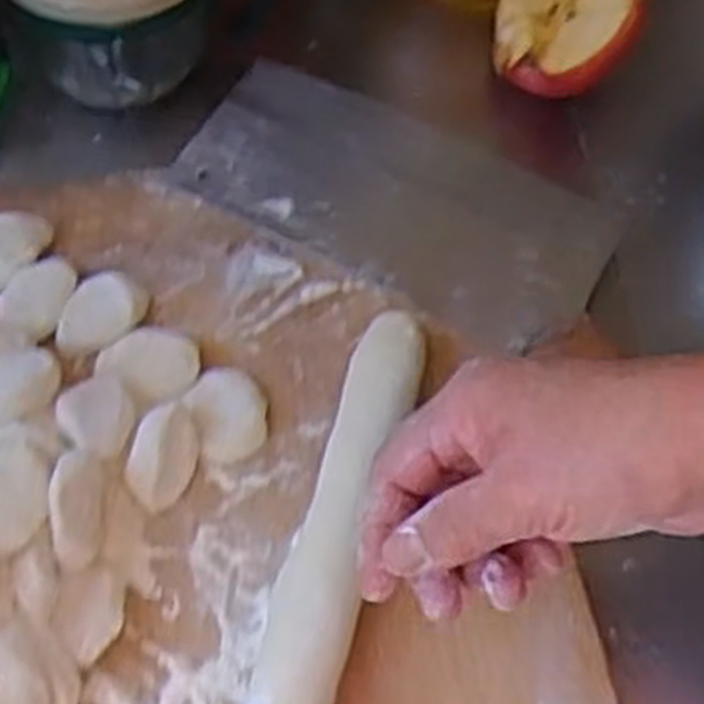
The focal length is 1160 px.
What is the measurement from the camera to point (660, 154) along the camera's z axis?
634mm

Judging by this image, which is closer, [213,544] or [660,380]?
[660,380]

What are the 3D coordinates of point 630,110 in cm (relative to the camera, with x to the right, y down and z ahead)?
(15.5, -13.5, 64.7)

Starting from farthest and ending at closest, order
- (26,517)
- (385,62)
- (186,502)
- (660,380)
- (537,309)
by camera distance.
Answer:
(385,62) > (537,309) > (186,502) > (26,517) > (660,380)

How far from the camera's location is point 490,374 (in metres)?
0.373

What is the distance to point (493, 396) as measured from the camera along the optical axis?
0.368 metres

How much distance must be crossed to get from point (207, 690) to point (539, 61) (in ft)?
1.089

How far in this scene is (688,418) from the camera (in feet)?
1.123

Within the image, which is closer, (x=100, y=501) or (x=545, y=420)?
(x=545, y=420)

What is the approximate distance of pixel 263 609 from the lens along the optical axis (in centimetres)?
44.4

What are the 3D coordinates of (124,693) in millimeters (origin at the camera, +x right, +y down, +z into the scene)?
(-82, 123, 423)

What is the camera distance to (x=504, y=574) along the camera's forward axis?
1.299 feet

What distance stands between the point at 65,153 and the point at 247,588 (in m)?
0.255

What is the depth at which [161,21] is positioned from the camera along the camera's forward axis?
0.510 meters

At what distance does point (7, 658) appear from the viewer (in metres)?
0.398

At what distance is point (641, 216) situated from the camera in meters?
0.564

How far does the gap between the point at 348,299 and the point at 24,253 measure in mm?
144

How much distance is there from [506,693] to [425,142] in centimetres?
25.5

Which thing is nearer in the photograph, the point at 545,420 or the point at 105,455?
the point at 545,420

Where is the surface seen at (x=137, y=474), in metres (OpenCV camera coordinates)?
(-0.084, 0.047, 0.449)

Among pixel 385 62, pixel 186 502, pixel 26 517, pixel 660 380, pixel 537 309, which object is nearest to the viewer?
pixel 660 380

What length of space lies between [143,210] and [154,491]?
140mm

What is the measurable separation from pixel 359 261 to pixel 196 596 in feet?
0.542
